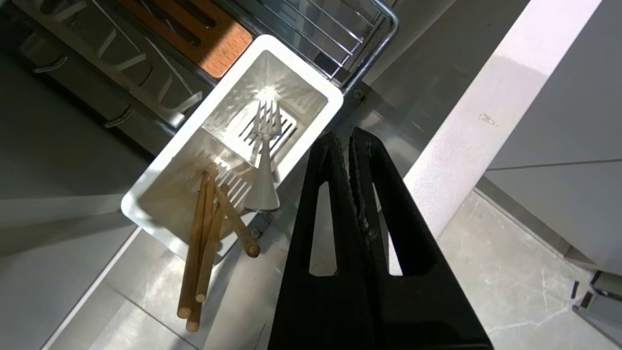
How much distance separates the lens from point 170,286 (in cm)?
87.3

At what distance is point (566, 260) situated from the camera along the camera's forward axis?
3.090 feet

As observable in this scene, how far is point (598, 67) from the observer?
394 millimetres

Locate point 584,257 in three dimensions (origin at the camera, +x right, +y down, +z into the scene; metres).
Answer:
(0.598, 0.180, 0.930)

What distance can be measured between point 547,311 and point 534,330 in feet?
0.164

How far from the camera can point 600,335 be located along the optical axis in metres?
0.961

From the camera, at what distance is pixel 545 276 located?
0.936 metres

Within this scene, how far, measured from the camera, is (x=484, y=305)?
0.926 meters

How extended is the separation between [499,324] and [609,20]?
2.499ft

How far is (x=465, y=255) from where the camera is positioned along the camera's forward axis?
0.919 meters

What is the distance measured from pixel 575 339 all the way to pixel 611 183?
545 mm

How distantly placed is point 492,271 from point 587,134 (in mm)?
497

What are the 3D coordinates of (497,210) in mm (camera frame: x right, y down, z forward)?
(402, 78, 925)

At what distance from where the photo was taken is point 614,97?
0.418m

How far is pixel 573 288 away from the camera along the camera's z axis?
94.4 centimetres

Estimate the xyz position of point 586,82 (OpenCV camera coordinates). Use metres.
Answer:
(0.276, -0.093, 0.421)
